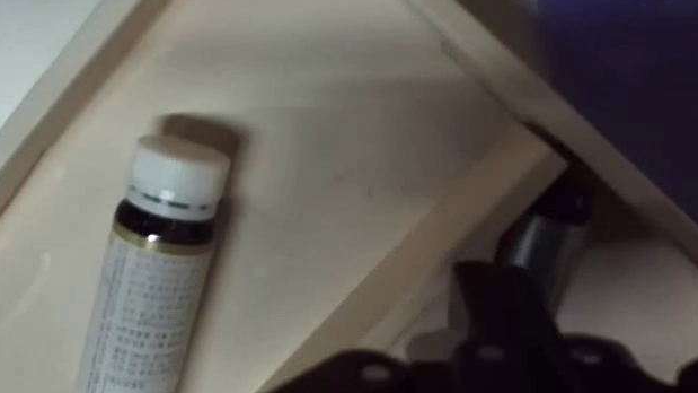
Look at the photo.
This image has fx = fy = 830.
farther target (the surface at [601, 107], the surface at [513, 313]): The surface at [601, 107]
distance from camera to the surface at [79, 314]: 0.210 m
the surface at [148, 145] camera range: 0.185 m
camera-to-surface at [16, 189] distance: 0.202 m
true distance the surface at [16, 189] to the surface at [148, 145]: 0.041 m
